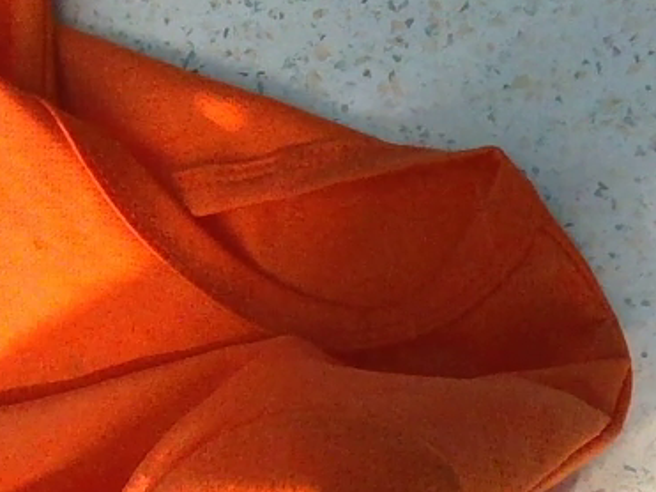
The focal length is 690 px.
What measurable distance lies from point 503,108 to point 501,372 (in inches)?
2.60

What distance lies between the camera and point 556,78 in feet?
0.560

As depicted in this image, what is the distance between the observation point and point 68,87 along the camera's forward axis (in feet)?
0.682

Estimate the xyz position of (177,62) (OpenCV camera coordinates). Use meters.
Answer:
(-0.043, -0.052, 0.205)

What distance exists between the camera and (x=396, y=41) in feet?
0.602

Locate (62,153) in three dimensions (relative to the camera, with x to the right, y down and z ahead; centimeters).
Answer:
(-7.1, -2.5, 18.9)

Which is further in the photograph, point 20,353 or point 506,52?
point 20,353

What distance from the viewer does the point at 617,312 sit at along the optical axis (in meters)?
0.169

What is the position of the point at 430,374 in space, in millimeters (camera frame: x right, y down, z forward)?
(27, 33, 178)

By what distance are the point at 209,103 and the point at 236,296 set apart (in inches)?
2.08

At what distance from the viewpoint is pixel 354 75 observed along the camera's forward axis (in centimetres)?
18.8

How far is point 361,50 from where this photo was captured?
187mm

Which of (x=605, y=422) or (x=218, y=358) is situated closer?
(x=605, y=422)

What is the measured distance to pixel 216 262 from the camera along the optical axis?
0.193 m

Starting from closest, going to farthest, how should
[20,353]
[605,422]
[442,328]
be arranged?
[605,422], [442,328], [20,353]

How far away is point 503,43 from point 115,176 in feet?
0.352

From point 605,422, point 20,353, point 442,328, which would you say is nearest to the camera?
point 605,422

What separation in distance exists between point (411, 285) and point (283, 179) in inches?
1.72

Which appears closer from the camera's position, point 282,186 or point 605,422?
point 605,422

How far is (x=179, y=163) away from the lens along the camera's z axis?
197 millimetres

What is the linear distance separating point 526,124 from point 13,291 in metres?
0.153

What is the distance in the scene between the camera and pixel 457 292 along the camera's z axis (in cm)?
17.4
